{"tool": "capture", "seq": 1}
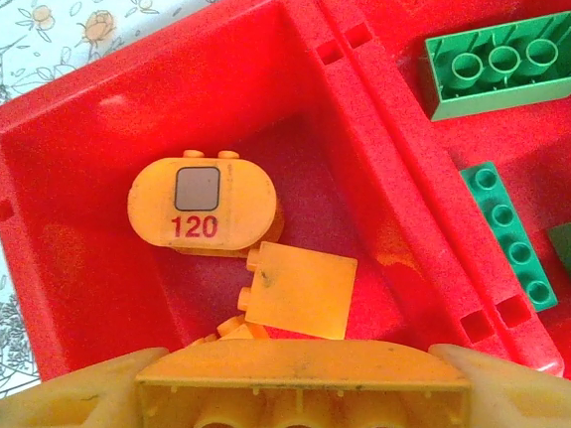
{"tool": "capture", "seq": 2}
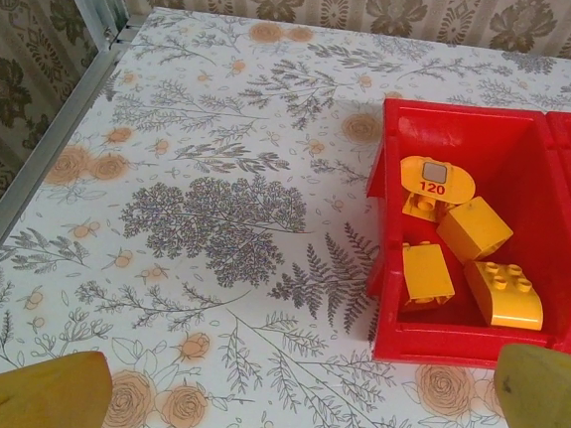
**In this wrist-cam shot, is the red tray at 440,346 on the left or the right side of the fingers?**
right

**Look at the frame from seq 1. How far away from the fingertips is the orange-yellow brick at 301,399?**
about 24 mm

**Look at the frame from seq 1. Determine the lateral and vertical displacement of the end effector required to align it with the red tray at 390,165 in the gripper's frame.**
25 mm to the right and 39 mm up

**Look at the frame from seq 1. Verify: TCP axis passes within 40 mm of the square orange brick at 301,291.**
yes

